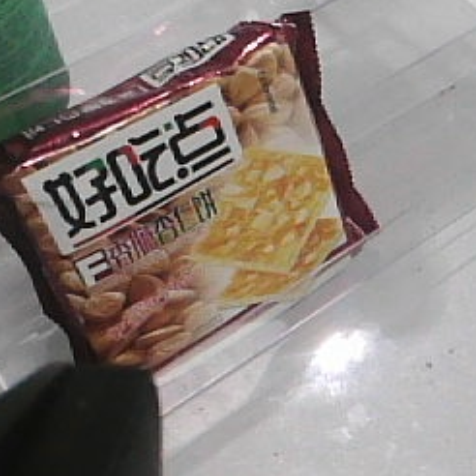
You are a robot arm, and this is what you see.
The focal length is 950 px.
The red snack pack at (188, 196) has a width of 13.4 cm.
